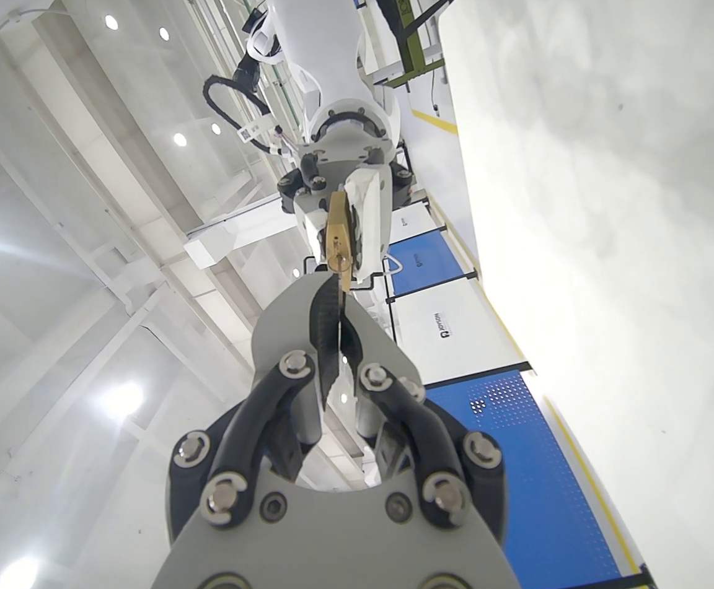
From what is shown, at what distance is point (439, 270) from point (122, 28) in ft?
15.801

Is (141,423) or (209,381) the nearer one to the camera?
(141,423)

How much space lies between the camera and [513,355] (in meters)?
2.546

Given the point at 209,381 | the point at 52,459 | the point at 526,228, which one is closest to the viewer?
the point at 526,228

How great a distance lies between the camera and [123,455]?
2422 millimetres

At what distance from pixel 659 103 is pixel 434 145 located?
395.8cm

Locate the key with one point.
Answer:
[343, 281]

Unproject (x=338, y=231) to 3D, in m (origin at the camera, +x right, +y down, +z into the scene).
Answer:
(-0.009, -0.030, 0.139)

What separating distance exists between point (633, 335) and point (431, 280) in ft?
11.440

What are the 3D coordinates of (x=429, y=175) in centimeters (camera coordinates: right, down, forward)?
(107.9, -176.3, 442.9)

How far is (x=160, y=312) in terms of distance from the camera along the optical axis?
313.5 cm

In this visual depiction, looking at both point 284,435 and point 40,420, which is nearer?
point 284,435

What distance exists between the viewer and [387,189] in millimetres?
164

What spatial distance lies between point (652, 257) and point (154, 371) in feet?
11.856

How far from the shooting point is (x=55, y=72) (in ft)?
8.406

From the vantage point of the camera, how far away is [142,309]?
290.4cm

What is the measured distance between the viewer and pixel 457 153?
114.71 inches

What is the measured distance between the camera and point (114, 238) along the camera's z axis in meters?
2.964

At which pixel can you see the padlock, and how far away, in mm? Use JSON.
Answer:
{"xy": [338, 231], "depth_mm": 139}
